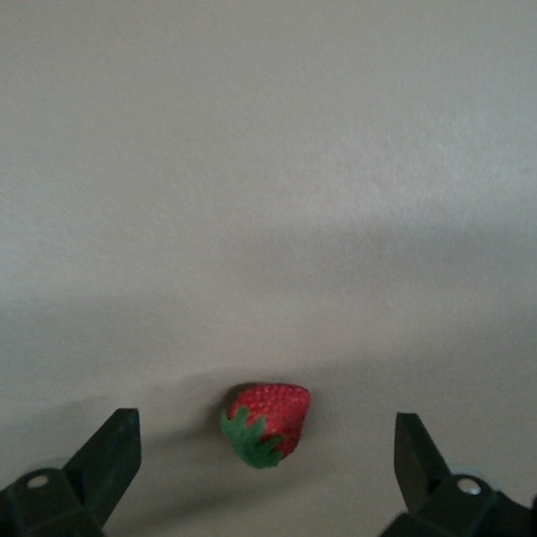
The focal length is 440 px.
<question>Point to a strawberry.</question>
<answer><266, 423></answer>
